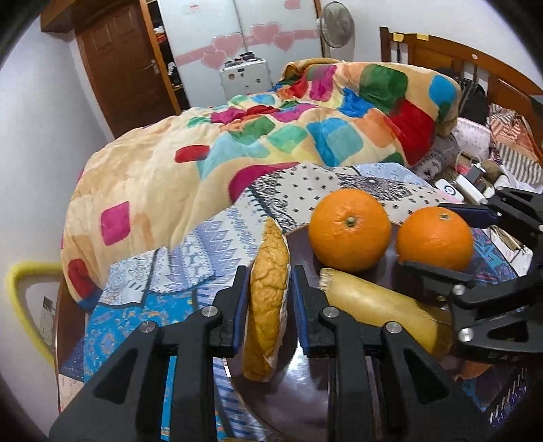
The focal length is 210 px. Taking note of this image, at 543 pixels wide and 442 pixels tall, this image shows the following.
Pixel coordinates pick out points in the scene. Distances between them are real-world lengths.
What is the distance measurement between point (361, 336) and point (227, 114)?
785 millimetres

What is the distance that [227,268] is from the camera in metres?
0.272

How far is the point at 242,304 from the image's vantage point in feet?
0.287

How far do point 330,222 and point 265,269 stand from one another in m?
0.060

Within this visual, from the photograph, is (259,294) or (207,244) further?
(207,244)

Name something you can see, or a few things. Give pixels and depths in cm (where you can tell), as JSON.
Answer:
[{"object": "dark round plate", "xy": [299, 404]}, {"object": "held orange", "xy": [434, 238], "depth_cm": 10.1}, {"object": "wooden headboard", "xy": [457, 61]}, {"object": "bread-like bun", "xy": [267, 306], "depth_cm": 9.9}, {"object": "colourful quilt", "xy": [271, 135], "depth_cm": 44.4}]

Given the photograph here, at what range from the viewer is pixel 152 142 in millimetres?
552

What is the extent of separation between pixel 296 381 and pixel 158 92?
8.197ft

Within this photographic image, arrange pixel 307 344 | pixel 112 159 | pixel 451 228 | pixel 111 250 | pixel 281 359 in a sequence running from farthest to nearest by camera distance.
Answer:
1. pixel 112 159
2. pixel 111 250
3. pixel 281 359
4. pixel 451 228
5. pixel 307 344

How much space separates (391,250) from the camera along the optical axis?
0.164 meters

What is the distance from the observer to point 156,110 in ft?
5.983

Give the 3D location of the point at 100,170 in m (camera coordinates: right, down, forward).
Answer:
(-0.463, -0.131, 0.410)

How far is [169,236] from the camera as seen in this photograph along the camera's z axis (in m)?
0.328

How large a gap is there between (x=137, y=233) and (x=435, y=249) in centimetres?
41.7

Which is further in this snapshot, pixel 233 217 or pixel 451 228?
pixel 233 217

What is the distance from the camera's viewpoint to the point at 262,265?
11.3 centimetres

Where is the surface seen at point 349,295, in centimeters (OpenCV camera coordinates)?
(5.0, 4.9, 12.1)

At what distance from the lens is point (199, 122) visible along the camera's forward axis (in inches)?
23.56
